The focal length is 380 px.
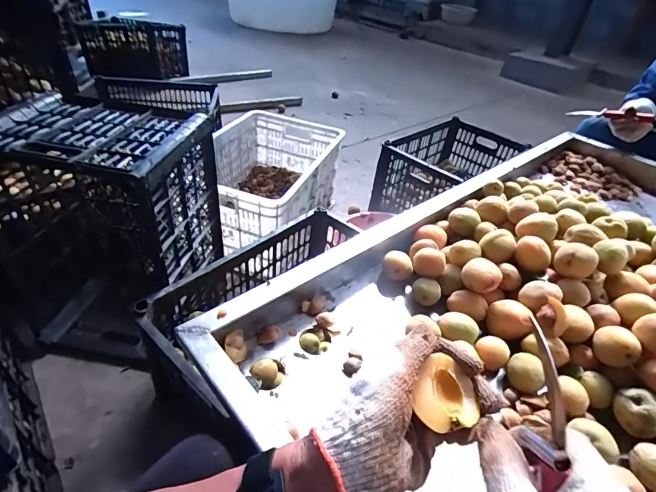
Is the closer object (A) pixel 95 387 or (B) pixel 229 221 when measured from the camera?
(A) pixel 95 387

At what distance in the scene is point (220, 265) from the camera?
0.76m

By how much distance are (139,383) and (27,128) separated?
1.776 feet

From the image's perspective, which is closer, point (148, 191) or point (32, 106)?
point (148, 191)

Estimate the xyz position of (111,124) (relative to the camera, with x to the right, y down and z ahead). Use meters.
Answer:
(-0.423, -0.237, 0.745)

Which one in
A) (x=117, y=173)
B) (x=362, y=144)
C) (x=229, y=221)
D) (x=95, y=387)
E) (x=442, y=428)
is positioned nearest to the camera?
(x=442, y=428)

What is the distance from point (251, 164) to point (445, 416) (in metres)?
1.43

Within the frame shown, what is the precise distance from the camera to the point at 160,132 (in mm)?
742

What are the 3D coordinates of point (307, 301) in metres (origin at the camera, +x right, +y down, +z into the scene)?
(-0.026, 0.070, 0.481)

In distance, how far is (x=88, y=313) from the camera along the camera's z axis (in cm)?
98.1

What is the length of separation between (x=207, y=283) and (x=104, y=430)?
1.142 feet

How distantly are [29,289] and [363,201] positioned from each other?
1116 mm

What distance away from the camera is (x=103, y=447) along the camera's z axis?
712 mm

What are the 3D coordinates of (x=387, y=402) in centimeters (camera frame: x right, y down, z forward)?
(3.8, 10.0, 24.3)

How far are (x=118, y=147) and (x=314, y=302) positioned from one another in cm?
47.2

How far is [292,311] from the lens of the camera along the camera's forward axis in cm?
47.5

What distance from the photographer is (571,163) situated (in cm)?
86.7

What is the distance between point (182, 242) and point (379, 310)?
453mm

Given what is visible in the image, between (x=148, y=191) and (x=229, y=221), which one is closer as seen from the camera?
(x=148, y=191)

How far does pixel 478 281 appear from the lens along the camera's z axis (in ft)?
1.51

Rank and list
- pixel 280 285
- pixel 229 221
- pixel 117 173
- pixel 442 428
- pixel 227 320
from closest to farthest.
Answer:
pixel 442 428 < pixel 227 320 < pixel 280 285 < pixel 117 173 < pixel 229 221

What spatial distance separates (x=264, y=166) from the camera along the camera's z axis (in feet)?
5.04

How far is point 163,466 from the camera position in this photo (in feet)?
1.05
